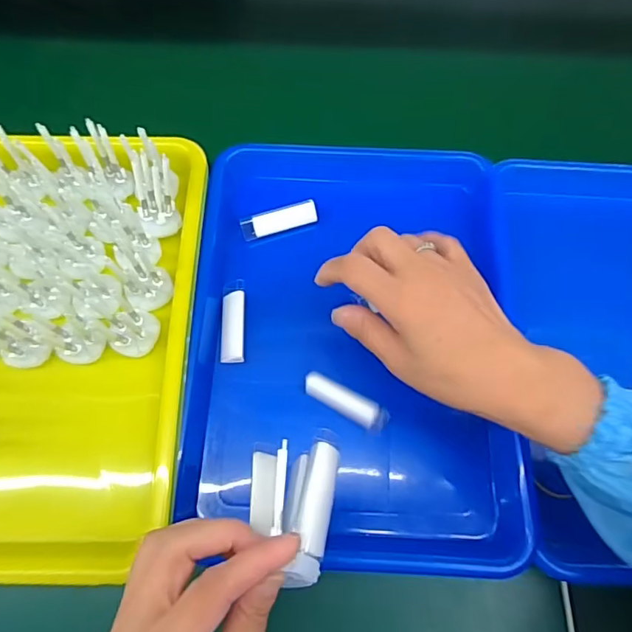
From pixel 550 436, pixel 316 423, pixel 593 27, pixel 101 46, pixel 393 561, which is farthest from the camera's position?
pixel 593 27

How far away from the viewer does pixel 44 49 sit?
80.7 cm

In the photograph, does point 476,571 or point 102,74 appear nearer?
point 476,571

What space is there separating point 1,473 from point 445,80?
1.819m

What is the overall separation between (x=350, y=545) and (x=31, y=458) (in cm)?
26.1

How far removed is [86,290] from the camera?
1.241 feet

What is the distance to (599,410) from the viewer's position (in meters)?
0.246

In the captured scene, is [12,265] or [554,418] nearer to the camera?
[554,418]

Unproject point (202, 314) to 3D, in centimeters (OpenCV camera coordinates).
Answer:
(-8.7, -0.1, 37.0)

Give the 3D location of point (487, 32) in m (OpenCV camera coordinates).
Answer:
(0.641, -1.056, 1.780)

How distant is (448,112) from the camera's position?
1.806m

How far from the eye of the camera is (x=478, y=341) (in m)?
0.262

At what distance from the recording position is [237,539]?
23.6 cm

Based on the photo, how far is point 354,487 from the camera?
353mm

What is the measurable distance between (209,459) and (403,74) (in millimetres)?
1760

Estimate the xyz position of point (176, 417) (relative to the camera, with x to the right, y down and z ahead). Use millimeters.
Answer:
(-95, 69, 330)

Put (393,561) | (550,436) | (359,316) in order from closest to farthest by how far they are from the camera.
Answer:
(550,436), (359,316), (393,561)

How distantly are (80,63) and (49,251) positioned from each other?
67.0 cm

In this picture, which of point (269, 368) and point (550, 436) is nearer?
point (550, 436)

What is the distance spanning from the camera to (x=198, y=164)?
40.5 cm

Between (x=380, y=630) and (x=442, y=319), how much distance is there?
10.58 inches

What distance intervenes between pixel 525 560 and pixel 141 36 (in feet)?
3.184

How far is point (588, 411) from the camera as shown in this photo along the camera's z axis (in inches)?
9.73
